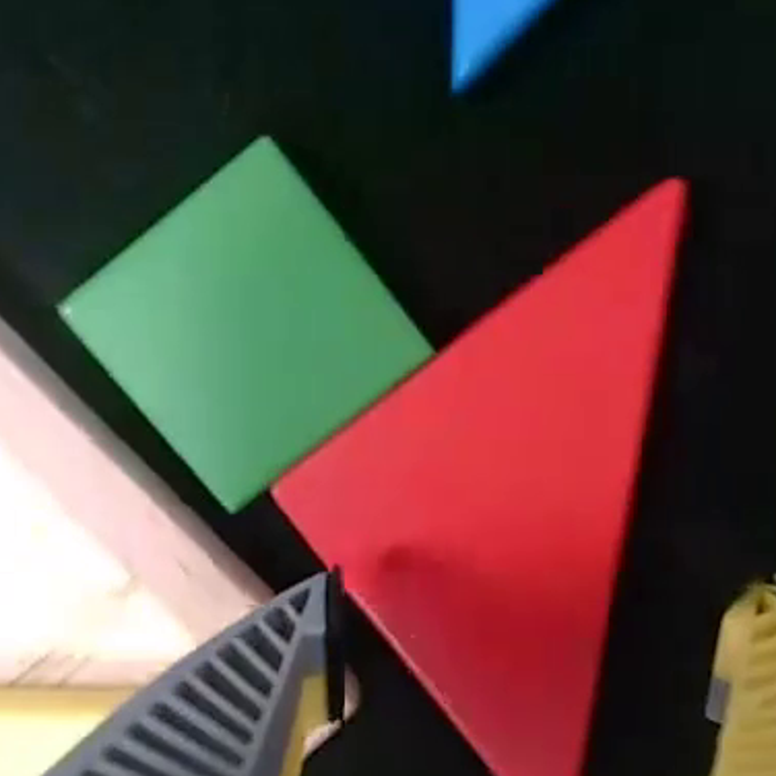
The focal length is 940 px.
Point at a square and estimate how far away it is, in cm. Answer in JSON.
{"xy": [242, 318], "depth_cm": 12.1}
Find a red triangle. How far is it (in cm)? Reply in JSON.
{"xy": [514, 537], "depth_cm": 12.8}
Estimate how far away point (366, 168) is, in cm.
12.2
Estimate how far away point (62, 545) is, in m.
0.13
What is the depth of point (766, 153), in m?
0.12
